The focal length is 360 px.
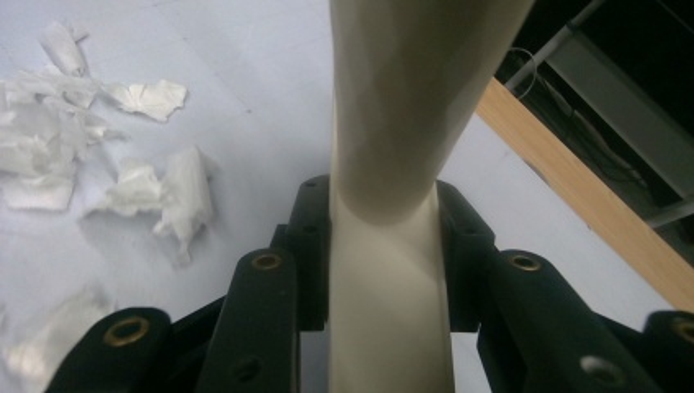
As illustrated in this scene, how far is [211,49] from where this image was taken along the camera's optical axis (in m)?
0.208

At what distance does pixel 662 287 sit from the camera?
0.917 ft

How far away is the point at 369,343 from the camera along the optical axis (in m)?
0.076

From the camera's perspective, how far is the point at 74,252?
0.136 m

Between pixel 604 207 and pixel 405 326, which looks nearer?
pixel 405 326

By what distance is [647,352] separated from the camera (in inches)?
2.37

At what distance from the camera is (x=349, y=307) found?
8.0 cm

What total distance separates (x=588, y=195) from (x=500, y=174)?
0.382 ft

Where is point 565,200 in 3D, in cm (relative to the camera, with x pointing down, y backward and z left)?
(0.3, -29.0, -18.0)

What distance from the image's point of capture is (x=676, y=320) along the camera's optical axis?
6.1 cm

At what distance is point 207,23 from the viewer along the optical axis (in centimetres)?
21.7

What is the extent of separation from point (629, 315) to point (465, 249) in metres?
0.231

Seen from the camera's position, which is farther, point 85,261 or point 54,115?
point 54,115

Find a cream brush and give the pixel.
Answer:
(393,164)

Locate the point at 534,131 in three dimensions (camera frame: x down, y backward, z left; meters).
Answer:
(-0.060, -0.322, -0.172)

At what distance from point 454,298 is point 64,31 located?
0.221 meters

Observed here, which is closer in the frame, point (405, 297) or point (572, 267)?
point (405, 297)

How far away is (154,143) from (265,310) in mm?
140
